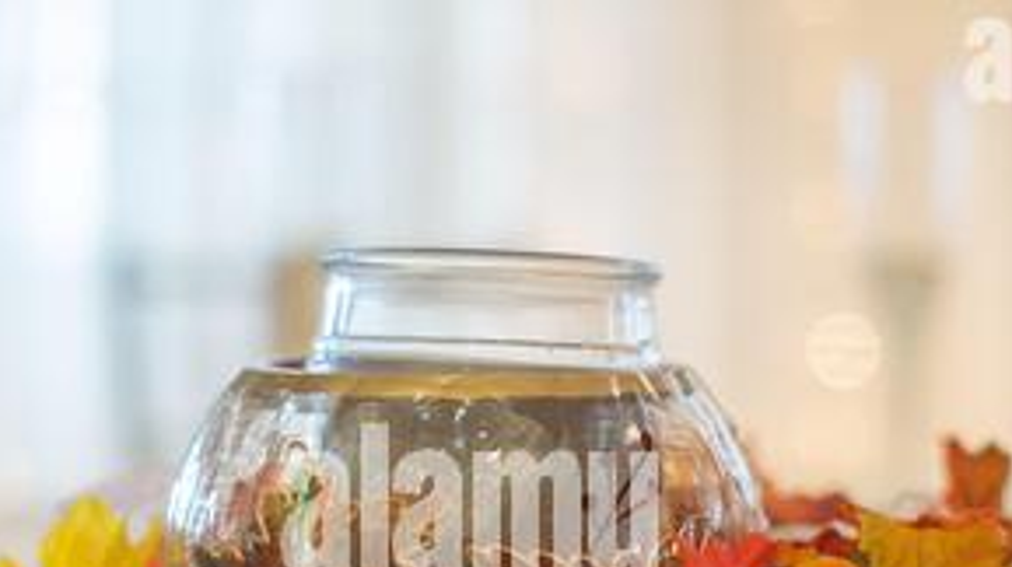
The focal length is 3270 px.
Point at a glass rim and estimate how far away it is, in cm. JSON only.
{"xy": [488, 264], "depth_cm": 99.0}
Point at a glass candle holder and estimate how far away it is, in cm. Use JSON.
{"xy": [446, 474], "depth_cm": 95.6}
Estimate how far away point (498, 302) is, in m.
1.000
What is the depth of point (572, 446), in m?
0.962
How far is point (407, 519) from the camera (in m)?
0.950
